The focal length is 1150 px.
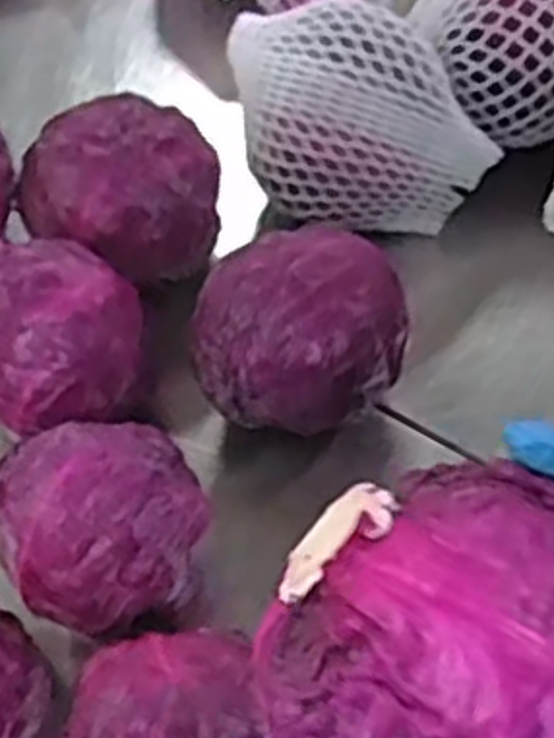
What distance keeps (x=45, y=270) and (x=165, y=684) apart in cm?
23.7

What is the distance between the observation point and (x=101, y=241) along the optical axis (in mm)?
674

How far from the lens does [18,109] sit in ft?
2.739

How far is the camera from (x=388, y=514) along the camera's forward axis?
0.323 metres

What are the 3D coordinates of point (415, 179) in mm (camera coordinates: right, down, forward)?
(83, -111, 717)

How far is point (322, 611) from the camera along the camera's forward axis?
31.2 cm

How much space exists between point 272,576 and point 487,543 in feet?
1.180

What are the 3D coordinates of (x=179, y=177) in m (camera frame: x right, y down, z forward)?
(-0.055, -0.105, 0.680)

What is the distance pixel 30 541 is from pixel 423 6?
1.353 feet

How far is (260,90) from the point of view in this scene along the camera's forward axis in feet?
2.315

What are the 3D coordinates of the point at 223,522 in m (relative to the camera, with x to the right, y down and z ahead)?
(-0.031, 0.088, 0.658)

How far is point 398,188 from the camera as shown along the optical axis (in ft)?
2.368

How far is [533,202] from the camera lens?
0.759 meters

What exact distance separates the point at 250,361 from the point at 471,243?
0.227 metres

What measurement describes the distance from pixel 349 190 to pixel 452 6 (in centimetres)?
12.3

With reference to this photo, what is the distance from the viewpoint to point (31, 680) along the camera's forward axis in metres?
0.550

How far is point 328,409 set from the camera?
0.606 metres

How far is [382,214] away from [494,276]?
87 millimetres
